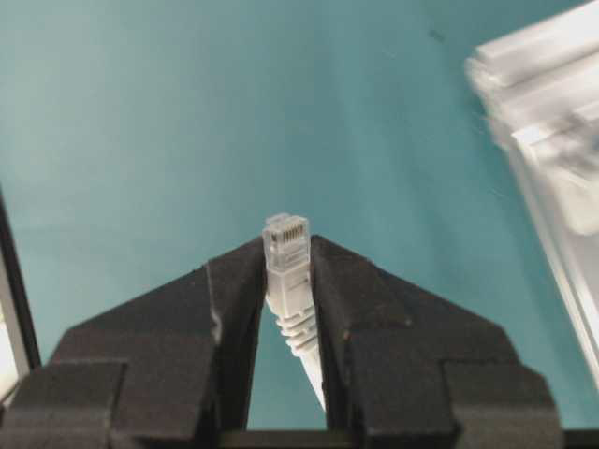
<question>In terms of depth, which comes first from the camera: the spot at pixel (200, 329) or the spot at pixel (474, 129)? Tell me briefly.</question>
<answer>The closer one is the spot at pixel (200, 329).</answer>
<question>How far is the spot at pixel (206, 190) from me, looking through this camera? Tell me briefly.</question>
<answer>I'd say 22.6 centimeters.</answer>
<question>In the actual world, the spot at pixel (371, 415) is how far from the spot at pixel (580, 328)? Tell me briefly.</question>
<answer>About 15.6 centimeters apart.</answer>
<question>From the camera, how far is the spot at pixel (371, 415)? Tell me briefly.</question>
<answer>I'd say 7.1 centimeters.</answer>
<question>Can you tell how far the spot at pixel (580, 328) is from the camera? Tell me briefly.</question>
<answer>20.1 centimeters from the camera.</answer>
